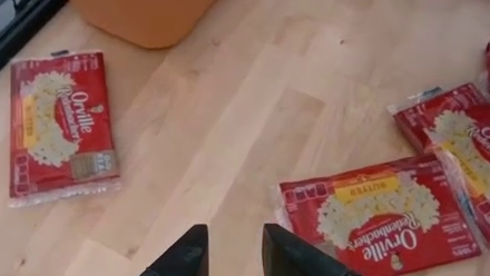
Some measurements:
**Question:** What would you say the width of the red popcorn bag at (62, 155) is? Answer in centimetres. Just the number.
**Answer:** 9.9

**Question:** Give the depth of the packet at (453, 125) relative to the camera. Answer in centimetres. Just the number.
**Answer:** 37.3

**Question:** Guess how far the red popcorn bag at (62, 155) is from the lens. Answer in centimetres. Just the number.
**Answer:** 35.3

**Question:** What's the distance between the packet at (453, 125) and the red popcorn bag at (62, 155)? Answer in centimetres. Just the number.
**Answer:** 40.1

